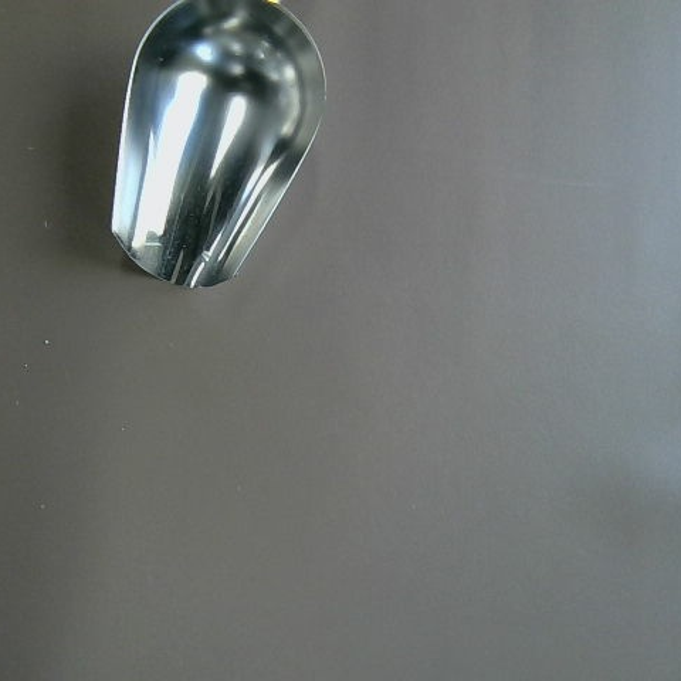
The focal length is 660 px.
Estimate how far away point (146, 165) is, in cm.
33.6
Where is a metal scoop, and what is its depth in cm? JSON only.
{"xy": [226, 92], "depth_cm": 34.5}
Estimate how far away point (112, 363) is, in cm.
35.1
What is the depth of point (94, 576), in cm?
34.4
